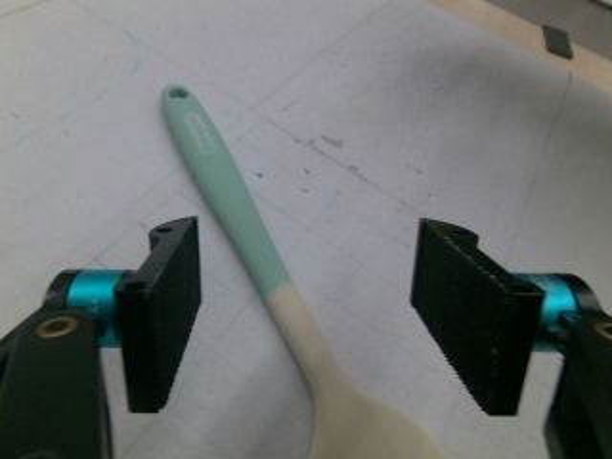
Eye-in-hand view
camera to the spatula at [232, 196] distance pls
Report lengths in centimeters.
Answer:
~15.6 cm
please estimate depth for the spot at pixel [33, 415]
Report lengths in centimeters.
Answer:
~4.5 cm
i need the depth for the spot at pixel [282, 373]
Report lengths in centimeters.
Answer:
~12.8 cm
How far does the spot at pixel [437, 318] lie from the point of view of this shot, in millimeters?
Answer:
~96 mm
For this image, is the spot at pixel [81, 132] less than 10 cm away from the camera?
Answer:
No
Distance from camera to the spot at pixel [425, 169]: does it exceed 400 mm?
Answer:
No
